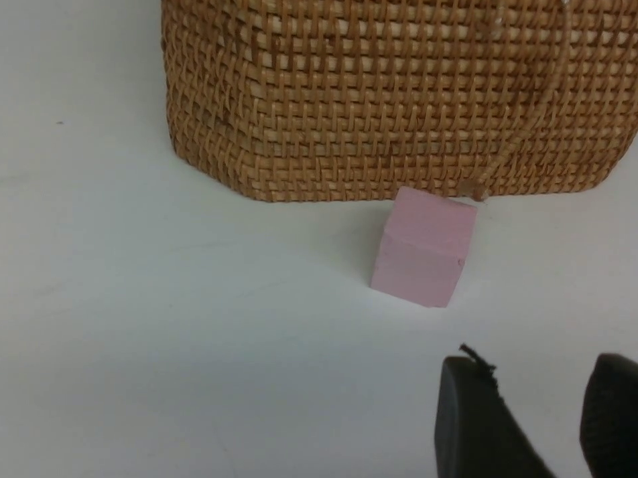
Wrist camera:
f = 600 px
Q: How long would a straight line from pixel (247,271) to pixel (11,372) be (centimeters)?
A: 10.1 cm.
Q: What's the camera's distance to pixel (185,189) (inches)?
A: 11.9 in.
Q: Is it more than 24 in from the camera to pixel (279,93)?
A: No.
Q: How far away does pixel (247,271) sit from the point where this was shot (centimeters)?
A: 26.9 cm.
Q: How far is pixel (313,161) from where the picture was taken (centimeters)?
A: 28.5 cm.
